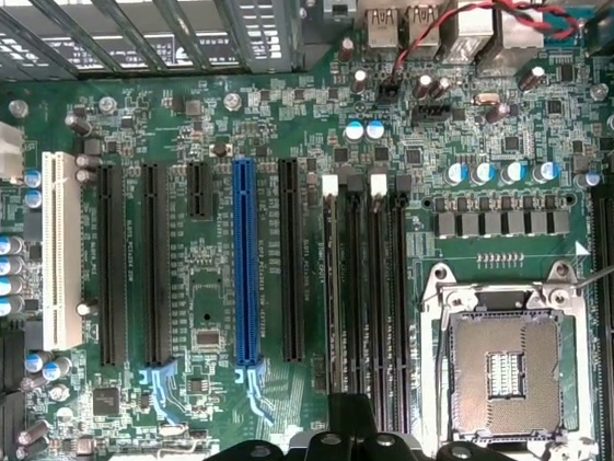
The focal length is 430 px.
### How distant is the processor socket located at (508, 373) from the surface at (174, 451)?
15.5 centimetres

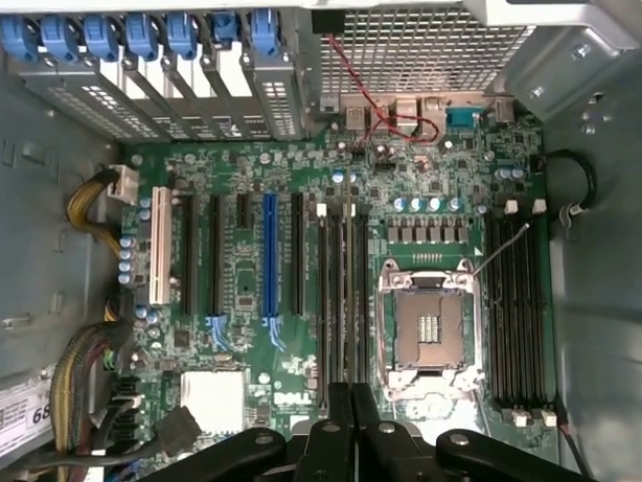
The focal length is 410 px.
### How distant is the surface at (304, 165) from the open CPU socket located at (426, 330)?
15.3 centimetres

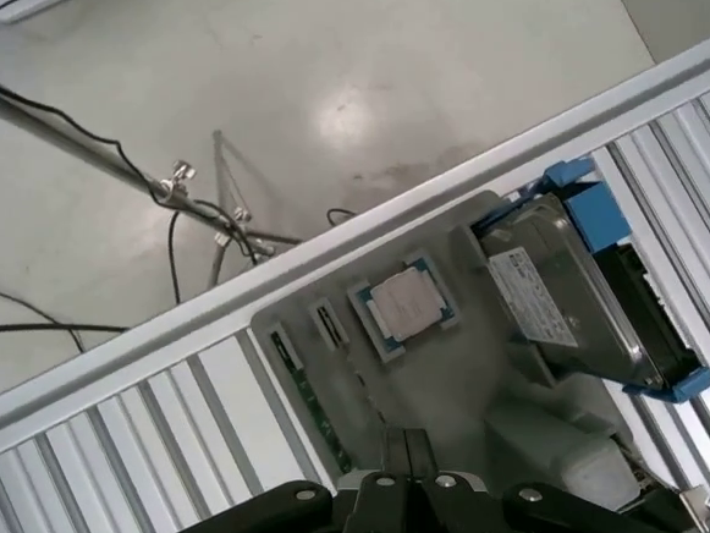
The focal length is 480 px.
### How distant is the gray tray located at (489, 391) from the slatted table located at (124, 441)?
26.8 centimetres

